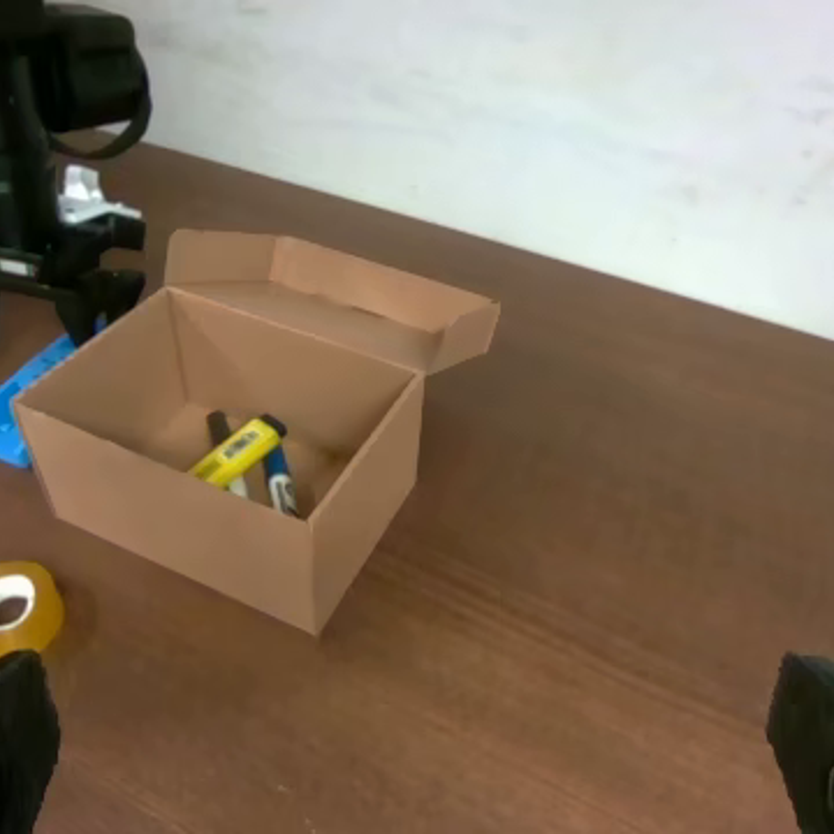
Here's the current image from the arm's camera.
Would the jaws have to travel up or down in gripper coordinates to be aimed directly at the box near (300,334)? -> Down
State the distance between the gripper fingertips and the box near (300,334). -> Approx. 39.7cm
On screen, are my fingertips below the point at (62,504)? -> Yes
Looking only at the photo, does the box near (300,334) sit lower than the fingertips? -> No
